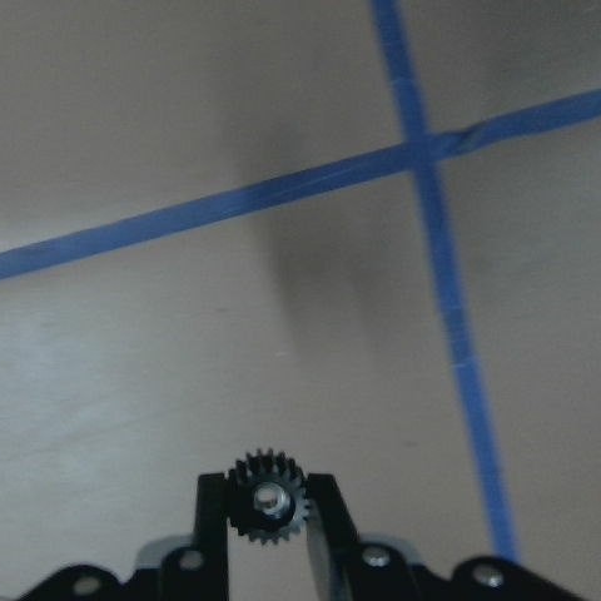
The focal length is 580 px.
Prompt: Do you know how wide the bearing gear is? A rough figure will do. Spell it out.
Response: twenty millimetres

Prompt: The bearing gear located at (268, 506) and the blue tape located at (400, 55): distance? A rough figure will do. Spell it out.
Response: one hundred sixty-three millimetres

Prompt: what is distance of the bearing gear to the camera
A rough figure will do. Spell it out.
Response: one hundred forty-seven millimetres

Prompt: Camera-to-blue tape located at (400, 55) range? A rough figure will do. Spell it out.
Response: two hundred nine millimetres

